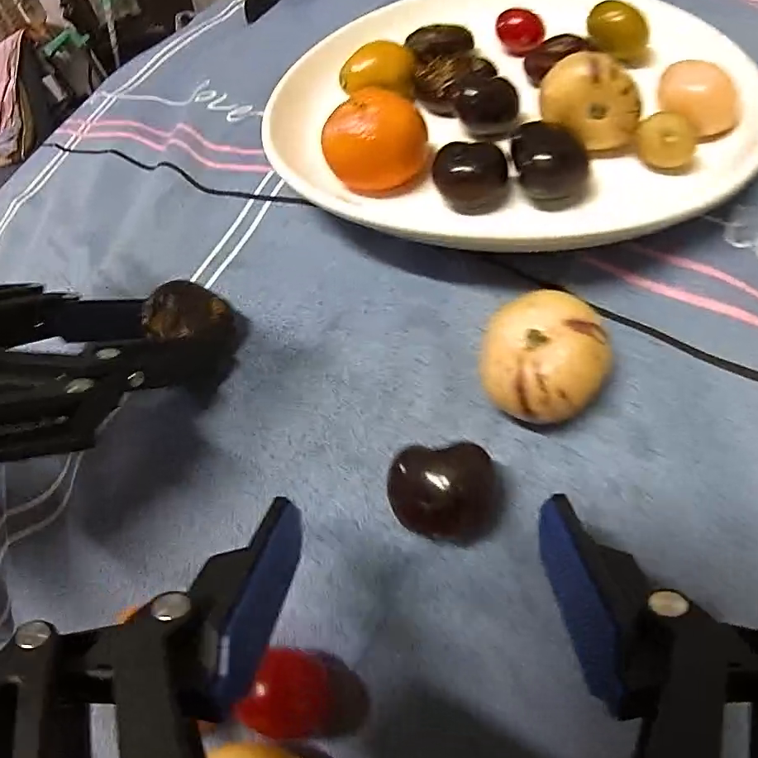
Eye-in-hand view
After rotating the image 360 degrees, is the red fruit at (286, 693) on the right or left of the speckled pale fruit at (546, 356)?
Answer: left
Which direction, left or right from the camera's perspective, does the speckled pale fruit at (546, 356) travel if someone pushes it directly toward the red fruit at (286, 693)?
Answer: left
